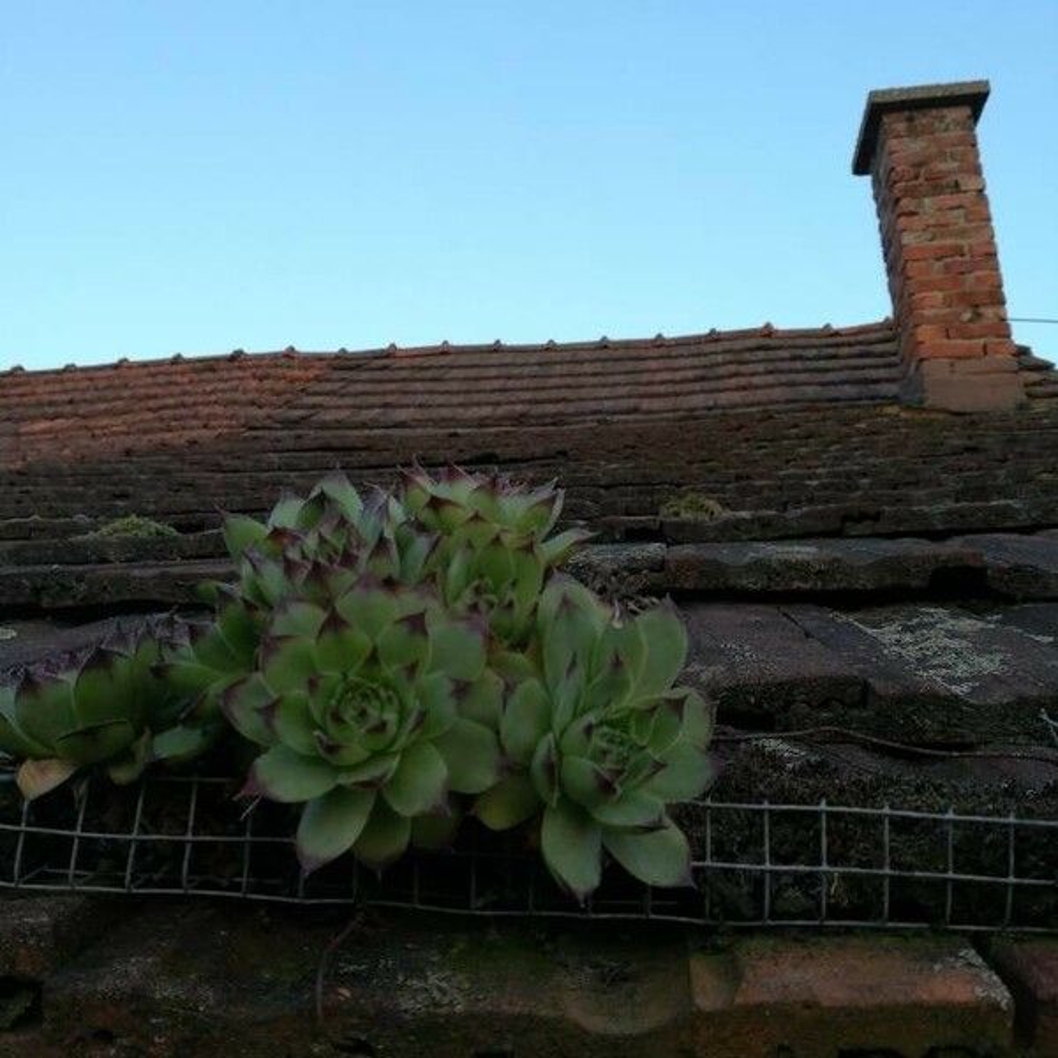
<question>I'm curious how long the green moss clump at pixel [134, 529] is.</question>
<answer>Probably 9 centimetres.</answer>
